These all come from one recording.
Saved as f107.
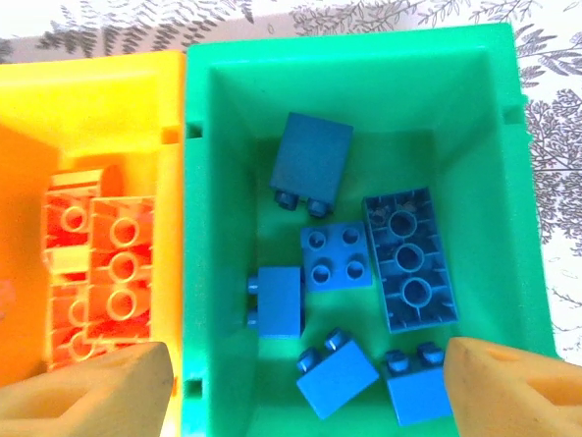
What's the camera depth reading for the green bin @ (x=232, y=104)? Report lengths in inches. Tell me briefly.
It's about 6.5 in away.
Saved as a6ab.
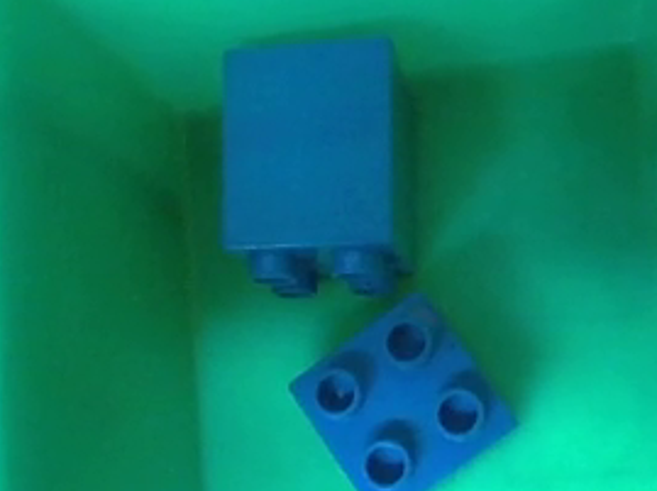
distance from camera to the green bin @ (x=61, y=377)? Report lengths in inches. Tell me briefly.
5.8 in.
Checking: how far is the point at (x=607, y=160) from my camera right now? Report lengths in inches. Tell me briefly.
It's roughly 7.6 in from the lens.
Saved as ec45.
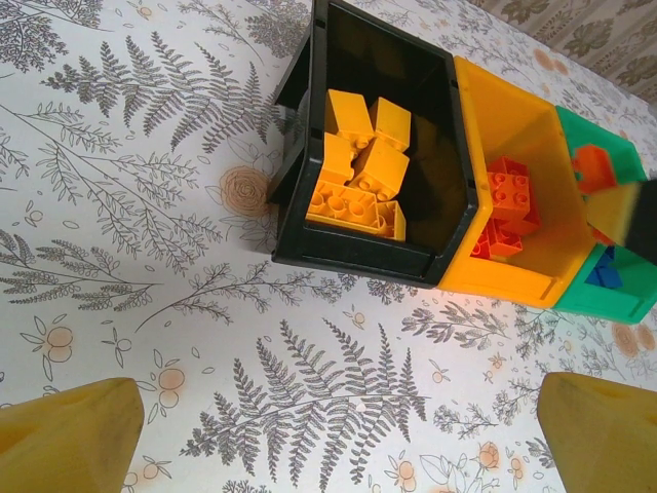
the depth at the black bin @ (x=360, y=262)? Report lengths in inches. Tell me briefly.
The depth is 10.0 in.
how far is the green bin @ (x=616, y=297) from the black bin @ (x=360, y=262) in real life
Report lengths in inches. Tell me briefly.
10.2 in
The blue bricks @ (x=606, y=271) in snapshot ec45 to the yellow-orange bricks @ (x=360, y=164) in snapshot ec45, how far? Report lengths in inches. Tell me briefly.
I get 10.5 in.
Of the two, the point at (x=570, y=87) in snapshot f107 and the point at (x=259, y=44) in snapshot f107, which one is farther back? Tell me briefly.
The point at (x=570, y=87) in snapshot f107 lies farther out.
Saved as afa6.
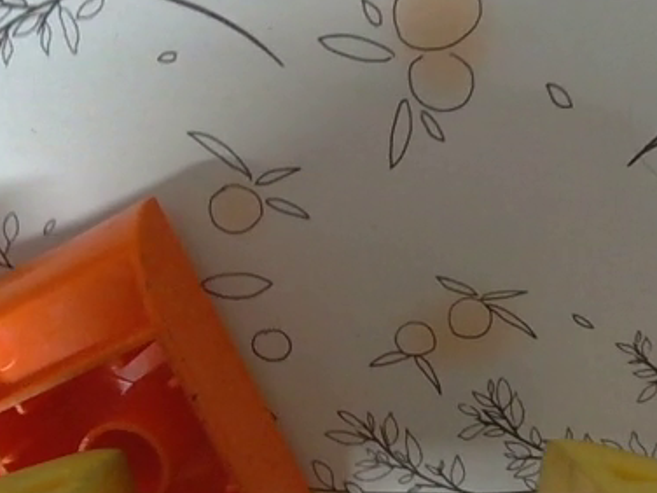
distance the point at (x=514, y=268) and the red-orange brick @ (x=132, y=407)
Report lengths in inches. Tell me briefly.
That's roughly 2.3 in.
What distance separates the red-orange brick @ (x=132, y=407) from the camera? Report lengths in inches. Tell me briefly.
3.8 in or so.
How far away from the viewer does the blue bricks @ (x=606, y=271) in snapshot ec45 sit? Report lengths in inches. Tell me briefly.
Depth: 14.8 in.
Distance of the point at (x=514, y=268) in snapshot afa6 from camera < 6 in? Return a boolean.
true
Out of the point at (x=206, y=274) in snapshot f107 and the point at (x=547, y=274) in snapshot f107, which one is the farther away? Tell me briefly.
The point at (x=547, y=274) in snapshot f107.
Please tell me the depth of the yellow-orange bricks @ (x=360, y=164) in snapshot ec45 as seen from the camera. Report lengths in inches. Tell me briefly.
11.7 in from the camera.
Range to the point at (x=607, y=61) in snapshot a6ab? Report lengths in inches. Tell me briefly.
Roughly 7.7 in.
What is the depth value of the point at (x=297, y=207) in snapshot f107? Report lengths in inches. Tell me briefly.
Roughly 8.2 in from the viewpoint.
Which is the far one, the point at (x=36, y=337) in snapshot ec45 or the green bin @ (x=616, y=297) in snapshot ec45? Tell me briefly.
The green bin @ (x=616, y=297) in snapshot ec45 is the farther one.
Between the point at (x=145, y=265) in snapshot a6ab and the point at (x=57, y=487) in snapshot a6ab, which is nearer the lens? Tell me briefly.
The point at (x=57, y=487) in snapshot a6ab sits closer.
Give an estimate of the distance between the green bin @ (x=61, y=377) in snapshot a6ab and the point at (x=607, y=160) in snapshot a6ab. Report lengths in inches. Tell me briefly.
4.5 in
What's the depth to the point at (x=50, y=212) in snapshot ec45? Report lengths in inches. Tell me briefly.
8.5 in.
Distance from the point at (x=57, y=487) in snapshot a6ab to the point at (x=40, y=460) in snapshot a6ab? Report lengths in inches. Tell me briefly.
Straight line: 0.2 in.
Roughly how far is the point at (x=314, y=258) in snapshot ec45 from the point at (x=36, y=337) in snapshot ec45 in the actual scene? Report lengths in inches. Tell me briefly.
5.8 in
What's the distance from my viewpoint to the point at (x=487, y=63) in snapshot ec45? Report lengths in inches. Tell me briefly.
Approximately 19.7 in.
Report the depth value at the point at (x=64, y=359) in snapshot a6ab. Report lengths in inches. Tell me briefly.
Around 5.9 in.
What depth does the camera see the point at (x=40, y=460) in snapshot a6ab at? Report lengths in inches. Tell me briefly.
The depth is 5.4 in.
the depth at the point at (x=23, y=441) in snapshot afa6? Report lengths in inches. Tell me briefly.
The point at (x=23, y=441) in snapshot afa6 sits about 3.8 in away.
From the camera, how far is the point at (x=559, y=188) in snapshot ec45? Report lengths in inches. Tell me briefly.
Approximately 13.1 in.
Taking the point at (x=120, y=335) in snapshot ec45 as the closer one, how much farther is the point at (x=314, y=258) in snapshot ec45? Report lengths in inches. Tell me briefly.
The gap is 1.3 in.
